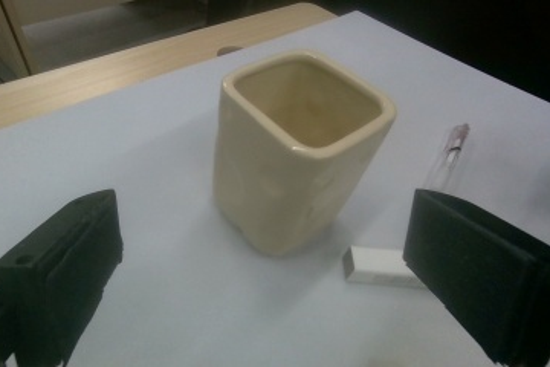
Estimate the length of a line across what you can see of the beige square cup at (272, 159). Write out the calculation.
Actual span ≈ 12.4 cm
Opposite edges: (234, 224), (332, 62)
Span in pixels = sqrt((332 - 234)^2 + (224 - 62)^2) = 189 px
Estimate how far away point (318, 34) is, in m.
0.47
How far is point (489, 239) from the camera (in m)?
0.07
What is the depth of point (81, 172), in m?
0.27
